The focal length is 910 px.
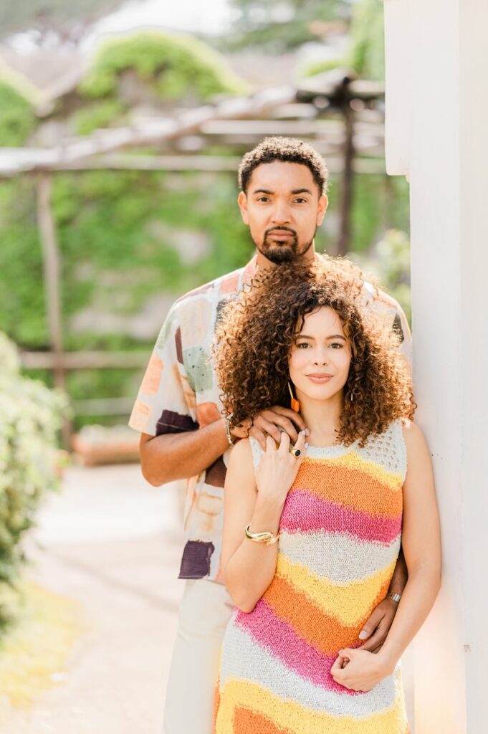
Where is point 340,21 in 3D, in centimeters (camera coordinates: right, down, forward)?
(307, -1096, 2892)

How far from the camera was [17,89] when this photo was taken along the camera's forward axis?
1509cm

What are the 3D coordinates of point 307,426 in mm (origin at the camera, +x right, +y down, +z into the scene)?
(137, 130, 1976)

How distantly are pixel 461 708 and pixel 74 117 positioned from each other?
14.6 meters

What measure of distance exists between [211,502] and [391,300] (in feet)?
2.27

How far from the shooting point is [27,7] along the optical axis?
32.1 m

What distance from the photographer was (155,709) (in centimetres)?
418

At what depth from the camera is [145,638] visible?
523 centimetres

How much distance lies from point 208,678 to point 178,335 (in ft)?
2.86

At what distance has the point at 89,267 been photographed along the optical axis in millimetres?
15000

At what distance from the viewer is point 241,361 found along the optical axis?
2.01m

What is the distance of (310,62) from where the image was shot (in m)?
17.0

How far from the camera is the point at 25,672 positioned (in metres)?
4.52

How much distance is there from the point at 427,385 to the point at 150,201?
13466 mm

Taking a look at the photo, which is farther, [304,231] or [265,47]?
[265,47]

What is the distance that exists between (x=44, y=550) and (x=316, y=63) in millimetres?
13579

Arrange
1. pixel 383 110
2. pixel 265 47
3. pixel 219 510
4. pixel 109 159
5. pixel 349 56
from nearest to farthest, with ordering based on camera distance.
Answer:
1. pixel 219 510
2. pixel 383 110
3. pixel 109 159
4. pixel 349 56
5. pixel 265 47

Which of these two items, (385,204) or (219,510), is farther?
(385,204)

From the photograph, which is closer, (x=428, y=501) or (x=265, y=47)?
(x=428, y=501)

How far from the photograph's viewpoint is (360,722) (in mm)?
1809

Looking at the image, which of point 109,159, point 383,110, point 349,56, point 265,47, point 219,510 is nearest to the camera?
point 219,510

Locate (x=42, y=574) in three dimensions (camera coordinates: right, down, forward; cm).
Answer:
(-146, 151, 661)

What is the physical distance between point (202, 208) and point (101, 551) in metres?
8.79
